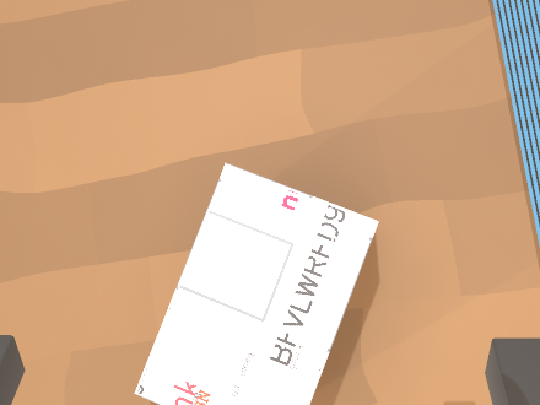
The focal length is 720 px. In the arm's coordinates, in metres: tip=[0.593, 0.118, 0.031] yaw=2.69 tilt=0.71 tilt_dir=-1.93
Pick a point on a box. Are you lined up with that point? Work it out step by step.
Box: pixel (257, 309)
Going straight down, the gripper lands at: (287, 318)
Offset right in the image ≈ -0.008 m
Offset up in the image ≈ 0.002 m
Image right, in the arm's axes = (cos(yaw), sin(yaw)) = (cos(2.69), sin(2.69)) = (-0.900, 0.436)
Image up, in the arm's axes = (-sin(yaw), cos(yaw)) = (-0.436, -0.900)
Move = offset right × image right + offset up × image up = -0.008 × (-0.900, 0.436) + 0.002 × (-0.436, -0.900) = (0.006, -0.005) m
Goal = tip + move = (0.593, 0.118) + (0.006, -0.005) = (0.599, 0.113) m
Length of the move = √(0.006² + (-0.005)²) = 0.008 m
Lined up (within 0.02 m)? 0.008 < 0.02, so yes
